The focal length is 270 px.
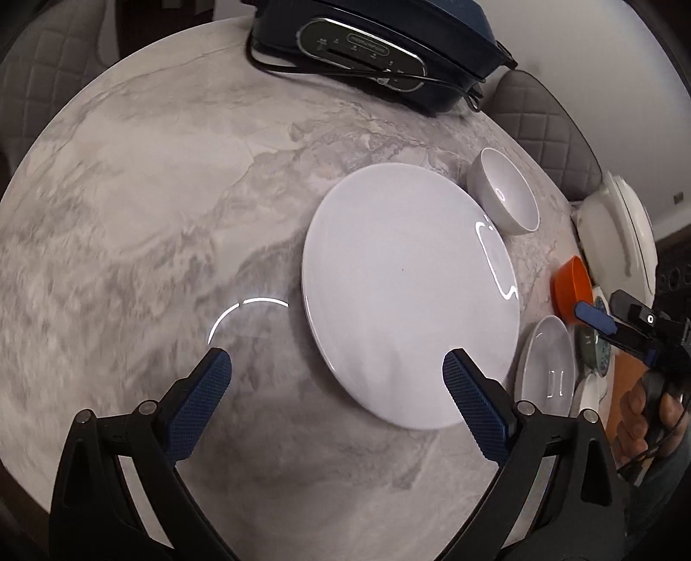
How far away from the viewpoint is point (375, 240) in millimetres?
214

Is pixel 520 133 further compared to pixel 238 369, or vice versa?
pixel 520 133

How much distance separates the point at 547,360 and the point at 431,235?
0.254 m

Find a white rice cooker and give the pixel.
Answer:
(622, 233)

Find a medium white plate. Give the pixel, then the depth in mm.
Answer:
[546, 367], 263 mm

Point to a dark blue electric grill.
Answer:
(380, 39)

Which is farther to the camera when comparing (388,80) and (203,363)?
(388,80)

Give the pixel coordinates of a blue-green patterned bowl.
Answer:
(598, 354)

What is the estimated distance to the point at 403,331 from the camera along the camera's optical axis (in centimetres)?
20.0

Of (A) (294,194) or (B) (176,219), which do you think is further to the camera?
(A) (294,194)

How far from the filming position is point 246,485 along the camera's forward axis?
128mm

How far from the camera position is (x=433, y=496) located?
0.165m

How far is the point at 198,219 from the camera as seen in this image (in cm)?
16.8

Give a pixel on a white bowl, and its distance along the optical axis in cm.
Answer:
[505, 196], 28.0 cm

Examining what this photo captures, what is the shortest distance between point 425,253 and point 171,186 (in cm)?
22.0

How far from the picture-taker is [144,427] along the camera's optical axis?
5.3 cm

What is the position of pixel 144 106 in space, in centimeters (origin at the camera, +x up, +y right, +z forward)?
(17.1, -19.4, 17.2)

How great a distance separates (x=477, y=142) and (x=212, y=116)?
0.379 metres

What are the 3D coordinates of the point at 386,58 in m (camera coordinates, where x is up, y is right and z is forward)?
(0.243, 0.054, 0.220)

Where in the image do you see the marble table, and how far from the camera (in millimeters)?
[151, 216], 155 millimeters

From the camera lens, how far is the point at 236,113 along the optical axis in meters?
0.204

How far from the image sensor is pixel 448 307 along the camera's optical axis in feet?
0.730

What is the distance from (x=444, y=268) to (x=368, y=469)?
0.184 metres
